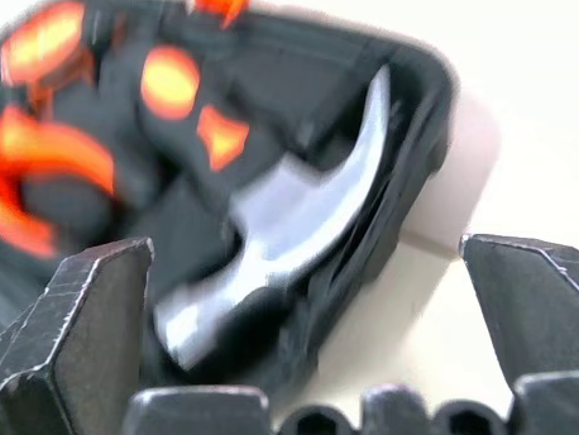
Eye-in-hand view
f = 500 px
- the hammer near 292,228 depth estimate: 153 mm
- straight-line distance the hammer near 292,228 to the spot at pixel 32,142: 120 mm
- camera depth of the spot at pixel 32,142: 200 mm
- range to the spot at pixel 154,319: 154 mm
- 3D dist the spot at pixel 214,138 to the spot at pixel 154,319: 68 mm
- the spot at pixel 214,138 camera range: 181 mm
